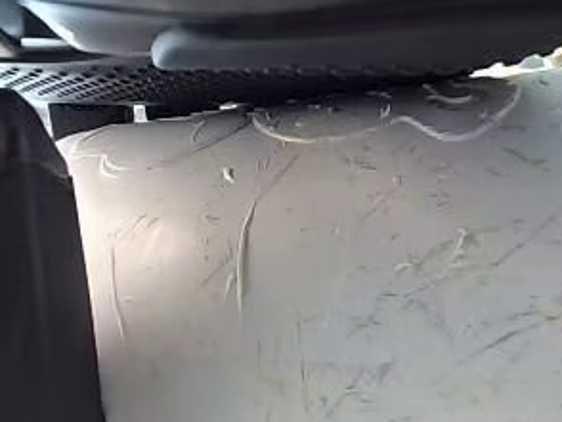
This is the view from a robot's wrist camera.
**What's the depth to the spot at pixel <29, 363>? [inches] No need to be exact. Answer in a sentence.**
The spot at pixel <29, 363> sits 3 in from the camera.

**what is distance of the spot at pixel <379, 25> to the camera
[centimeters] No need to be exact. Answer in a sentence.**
In this image, the depth of the spot at pixel <379, 25> is roughly 6 cm.

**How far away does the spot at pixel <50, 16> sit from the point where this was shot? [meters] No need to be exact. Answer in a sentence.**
The range from the camera to the spot at pixel <50, 16> is 0.06 m.

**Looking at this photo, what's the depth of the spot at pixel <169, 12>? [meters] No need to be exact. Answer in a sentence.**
The camera is separated from the spot at pixel <169, 12> by 0.06 m.

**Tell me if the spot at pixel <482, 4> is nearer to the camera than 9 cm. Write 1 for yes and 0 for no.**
1

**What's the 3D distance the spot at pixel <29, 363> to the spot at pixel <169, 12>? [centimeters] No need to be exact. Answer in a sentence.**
The Euclidean distance from the spot at pixel <29, 363> to the spot at pixel <169, 12> measures 4 cm.

